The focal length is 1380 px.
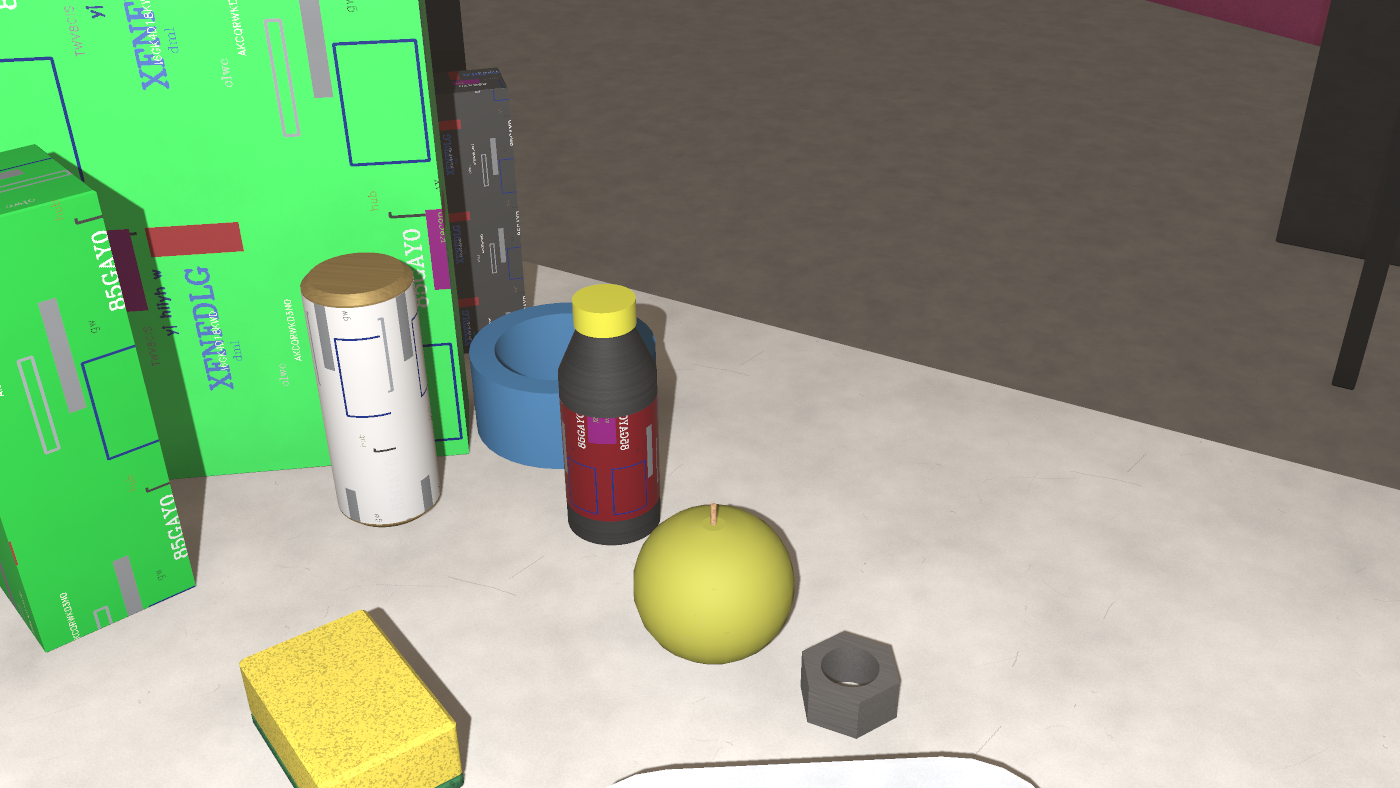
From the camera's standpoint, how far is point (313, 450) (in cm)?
74.7

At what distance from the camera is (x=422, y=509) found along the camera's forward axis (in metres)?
0.71

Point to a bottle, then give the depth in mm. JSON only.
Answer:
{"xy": [609, 420], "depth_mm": 654}

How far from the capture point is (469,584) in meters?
0.67

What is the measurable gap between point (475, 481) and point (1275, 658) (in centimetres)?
40.5

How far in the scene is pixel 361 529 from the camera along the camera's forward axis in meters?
0.70

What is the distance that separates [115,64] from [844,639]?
0.42 metres

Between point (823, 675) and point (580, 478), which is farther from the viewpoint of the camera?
point (580, 478)

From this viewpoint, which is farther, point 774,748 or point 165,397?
point 165,397

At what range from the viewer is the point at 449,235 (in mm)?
742

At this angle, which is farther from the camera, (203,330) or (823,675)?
(203,330)

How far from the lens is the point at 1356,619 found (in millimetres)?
641

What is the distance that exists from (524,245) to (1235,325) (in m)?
1.37

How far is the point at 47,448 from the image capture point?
0.59m

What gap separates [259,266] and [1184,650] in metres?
0.48

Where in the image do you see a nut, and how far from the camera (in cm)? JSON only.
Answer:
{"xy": [852, 667], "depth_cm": 60.3}

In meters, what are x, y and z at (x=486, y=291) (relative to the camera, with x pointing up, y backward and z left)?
(0.063, -0.841, 0.130)

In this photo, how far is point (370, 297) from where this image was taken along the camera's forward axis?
0.64 metres

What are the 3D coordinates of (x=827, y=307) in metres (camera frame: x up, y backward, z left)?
(0.160, -2.552, -0.236)
